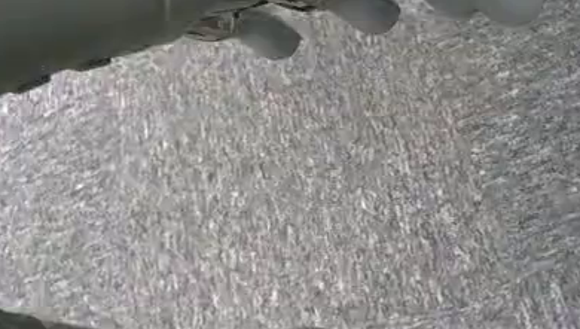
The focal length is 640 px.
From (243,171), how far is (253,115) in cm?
8.0

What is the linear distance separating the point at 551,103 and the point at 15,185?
799mm

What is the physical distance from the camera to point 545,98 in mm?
697

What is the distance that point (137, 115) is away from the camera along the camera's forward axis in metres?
0.971

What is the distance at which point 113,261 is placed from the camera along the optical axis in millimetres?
900

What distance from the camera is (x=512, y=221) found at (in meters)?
0.668

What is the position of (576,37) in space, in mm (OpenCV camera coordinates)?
(332, -147, 707)

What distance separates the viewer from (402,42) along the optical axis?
80.9 centimetres

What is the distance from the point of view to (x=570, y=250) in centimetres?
63.0

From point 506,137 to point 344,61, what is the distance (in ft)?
0.798

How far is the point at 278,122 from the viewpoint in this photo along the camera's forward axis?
0.852 metres

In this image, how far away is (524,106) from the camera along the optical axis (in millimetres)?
706

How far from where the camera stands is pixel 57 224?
97.1 centimetres

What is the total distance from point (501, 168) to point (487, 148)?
0.103ft

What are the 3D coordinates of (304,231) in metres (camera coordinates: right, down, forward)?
(0.019, 0.082, 0.781)

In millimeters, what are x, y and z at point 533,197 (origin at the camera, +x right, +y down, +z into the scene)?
(264, 36, 667)

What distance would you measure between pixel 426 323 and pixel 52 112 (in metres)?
0.691

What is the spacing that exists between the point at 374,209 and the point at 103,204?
41.1cm
